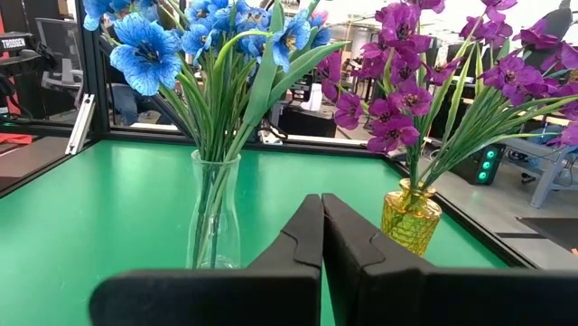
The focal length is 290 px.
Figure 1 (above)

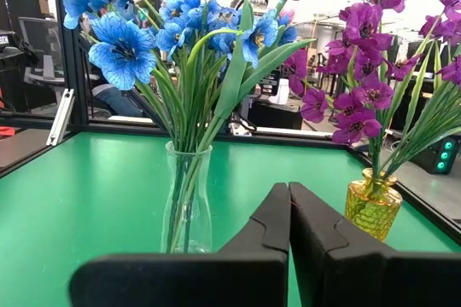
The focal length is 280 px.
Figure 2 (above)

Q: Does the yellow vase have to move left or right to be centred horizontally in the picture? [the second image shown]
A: left
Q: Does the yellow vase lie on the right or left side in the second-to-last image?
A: right
